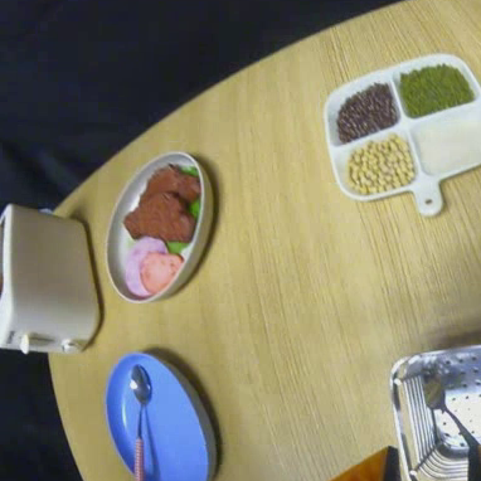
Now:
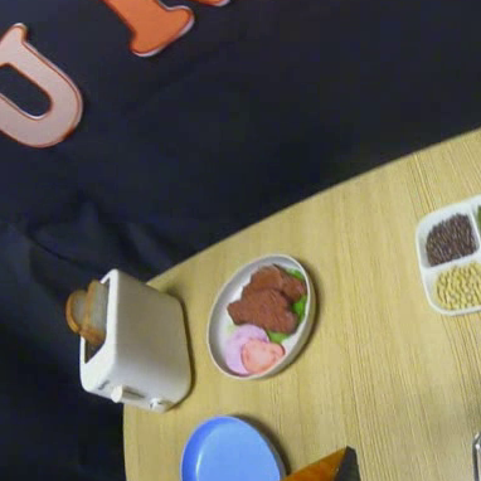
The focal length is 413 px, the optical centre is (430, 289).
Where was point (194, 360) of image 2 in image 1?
[100, 289]
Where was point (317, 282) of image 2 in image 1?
[215, 177]
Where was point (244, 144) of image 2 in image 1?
[138, 40]
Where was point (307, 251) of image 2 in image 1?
[205, 144]
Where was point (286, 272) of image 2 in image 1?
[181, 171]
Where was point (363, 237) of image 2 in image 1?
[266, 120]
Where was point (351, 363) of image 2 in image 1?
[256, 269]
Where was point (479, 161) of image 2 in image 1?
[404, 30]
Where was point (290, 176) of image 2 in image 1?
[190, 68]
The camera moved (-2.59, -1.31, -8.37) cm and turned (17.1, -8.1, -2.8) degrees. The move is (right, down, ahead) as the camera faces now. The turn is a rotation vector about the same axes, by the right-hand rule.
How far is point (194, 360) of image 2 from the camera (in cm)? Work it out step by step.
In image 1: (100, 289)
Lens distortion: too large to triangulate
Depth ≈ 59.5 cm
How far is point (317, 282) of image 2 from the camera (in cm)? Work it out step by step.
In image 1: (215, 177)
Lens distortion: too large to triangulate
Depth ≈ 57.5 cm
